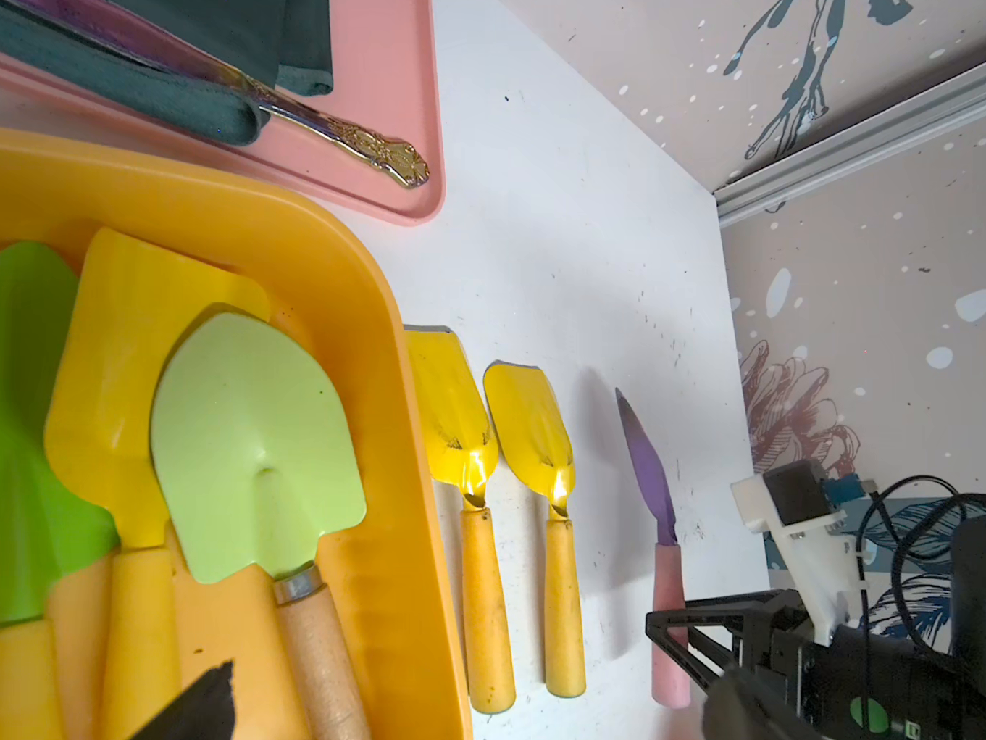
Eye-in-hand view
[INFO] range to the yellow shovel located at (535, 442) from gripper tips: 8.7 inches.
[INFO] the purple shovel located at (670, 680) depth along approach from the gripper tips: 6.0 inches.
[INFO] the purple shovel located at (670, 680) lateral side vs the fingertips: Right.
